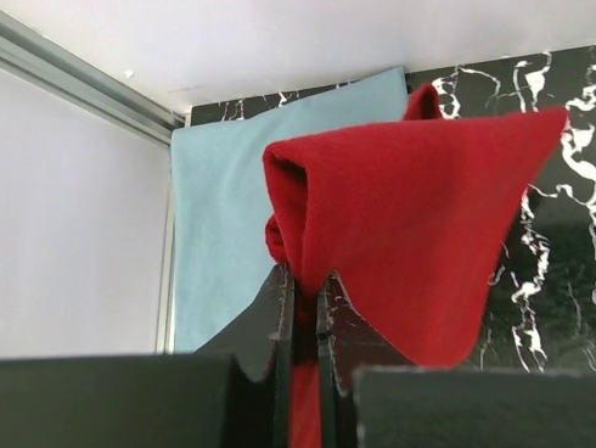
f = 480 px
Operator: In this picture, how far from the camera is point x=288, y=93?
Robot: Roughly 48.1 cm
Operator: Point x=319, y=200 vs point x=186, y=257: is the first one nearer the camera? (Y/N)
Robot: Y
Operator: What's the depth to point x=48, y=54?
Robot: Roughly 40.3 cm
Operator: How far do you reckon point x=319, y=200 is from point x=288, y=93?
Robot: Roughly 37.7 cm
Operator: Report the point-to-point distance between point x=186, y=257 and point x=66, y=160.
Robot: Roughly 14.1 cm
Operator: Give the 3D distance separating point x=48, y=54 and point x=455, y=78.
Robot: Roughly 35.2 cm
